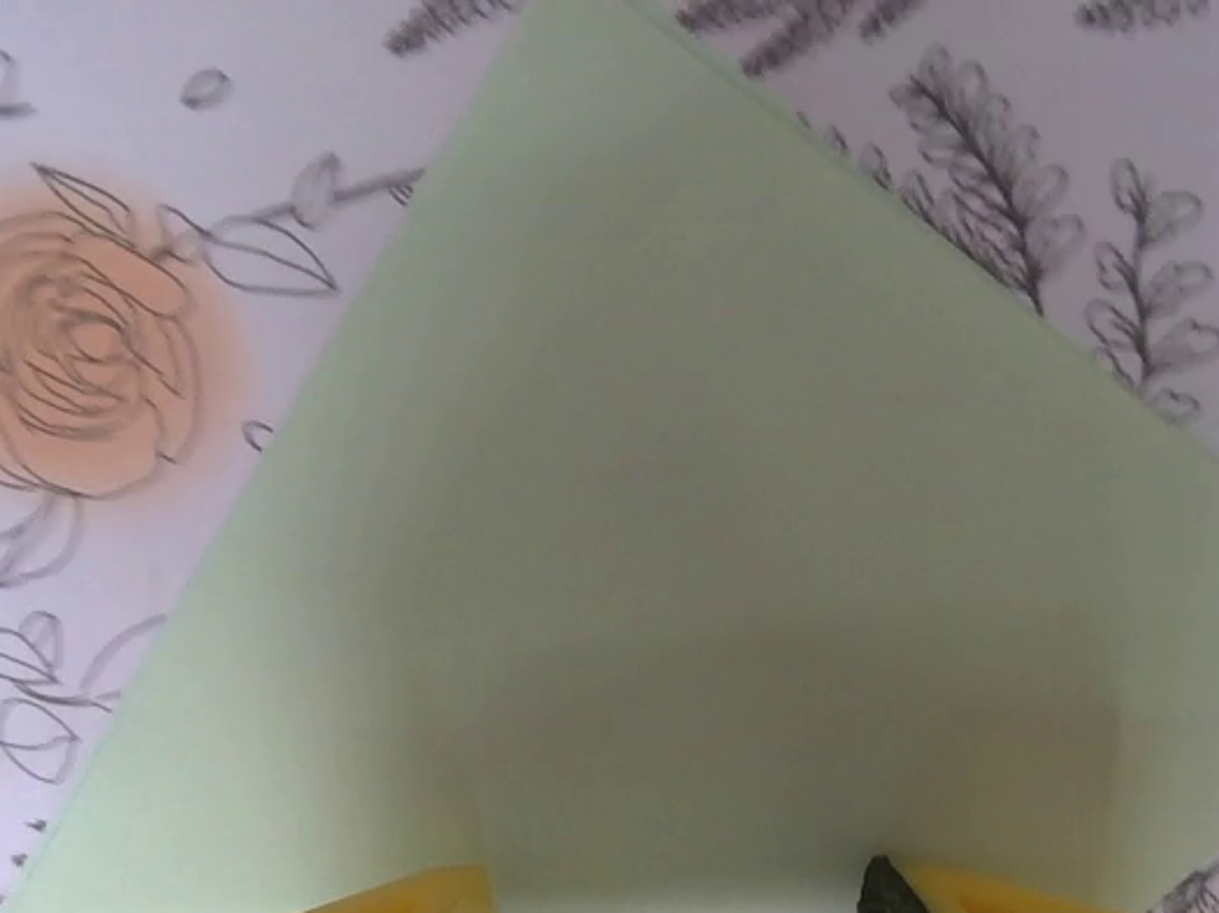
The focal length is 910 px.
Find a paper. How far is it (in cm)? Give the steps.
Pixel: (811, 568)
Edges: (388, 309), (1137, 907)
Apparent size = sqrt((1137 - 388)^2 + (907 - 309)^2) = 958 px
Actual size ≈ 9.2 cm
Distance = focal length * actual size / apparent size = 910 * 9.2 / 958 = 8.7 cm
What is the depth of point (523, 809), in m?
0.09
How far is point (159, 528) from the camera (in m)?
0.09
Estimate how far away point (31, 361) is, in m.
0.09
